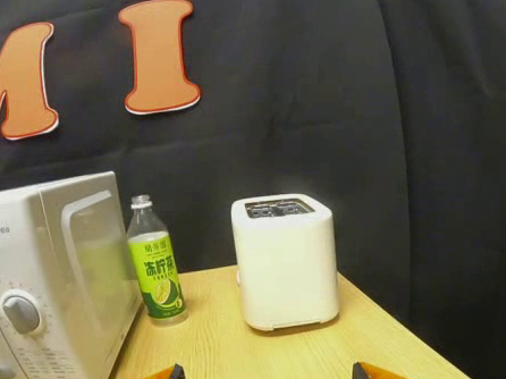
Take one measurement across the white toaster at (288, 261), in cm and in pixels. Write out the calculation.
True size ≈ 12.0 cm
Endpoints: (238, 266), (335, 257)
Apparent size = √((335 - 238)² + (266 - 257)²) = 97 px
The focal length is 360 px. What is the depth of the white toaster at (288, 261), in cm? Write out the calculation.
Depth = focal length · true size / apparent size = 360 · 12.0 / 97 = 44.5 cm
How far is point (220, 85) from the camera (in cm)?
72.8
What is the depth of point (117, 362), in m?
0.414
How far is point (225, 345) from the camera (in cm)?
44.3
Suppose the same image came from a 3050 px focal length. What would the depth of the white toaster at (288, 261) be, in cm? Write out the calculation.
Depth = focal length · true size / apparent size = 3050 · 12.0 / 97 = 377.3 cm
